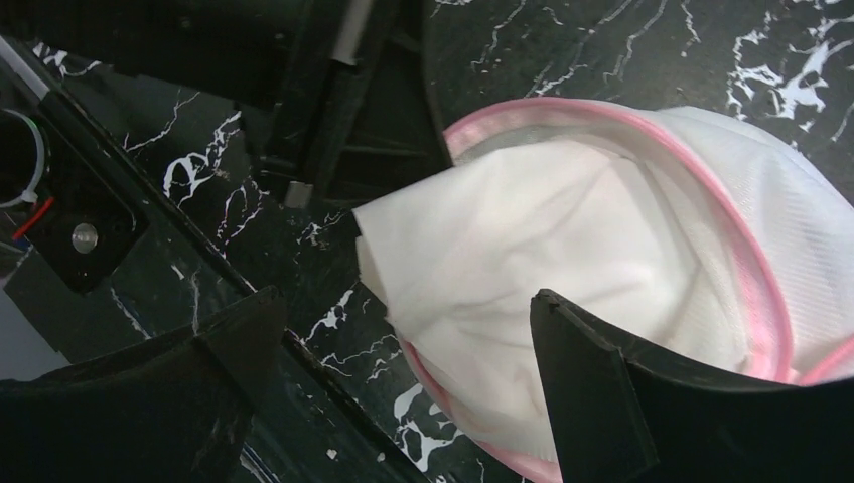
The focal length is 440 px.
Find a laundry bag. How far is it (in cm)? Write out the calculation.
Position in the image: (654, 211)
Edge pixels: (400, 339), (828, 183)
Apparent size = √((828 - 400)² + (339 - 183)²) = 456 px
True size ≈ 17.4 cm
Depth = focal length · true size / apparent size = 440 · 17.4 / 456 = 16.8 cm
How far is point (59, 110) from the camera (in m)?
0.298
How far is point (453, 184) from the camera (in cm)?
16.7
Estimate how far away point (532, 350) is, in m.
0.176
